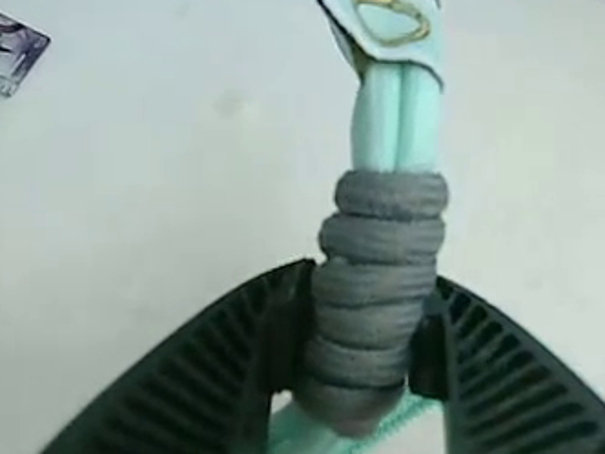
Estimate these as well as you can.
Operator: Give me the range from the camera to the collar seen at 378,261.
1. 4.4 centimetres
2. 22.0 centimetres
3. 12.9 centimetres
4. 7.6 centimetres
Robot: 3. 12.9 centimetres
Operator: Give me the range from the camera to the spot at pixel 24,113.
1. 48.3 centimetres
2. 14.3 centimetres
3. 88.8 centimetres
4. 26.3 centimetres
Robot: 1. 48.3 centimetres
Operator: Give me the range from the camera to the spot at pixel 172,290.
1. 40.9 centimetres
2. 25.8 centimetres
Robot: 1. 40.9 centimetres
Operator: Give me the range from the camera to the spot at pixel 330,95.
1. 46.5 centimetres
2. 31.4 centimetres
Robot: 1. 46.5 centimetres
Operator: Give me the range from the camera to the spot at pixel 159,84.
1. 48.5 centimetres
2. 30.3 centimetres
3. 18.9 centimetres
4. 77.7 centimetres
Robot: 1. 48.5 centimetres
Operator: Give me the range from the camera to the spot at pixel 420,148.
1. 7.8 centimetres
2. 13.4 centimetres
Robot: 2. 13.4 centimetres
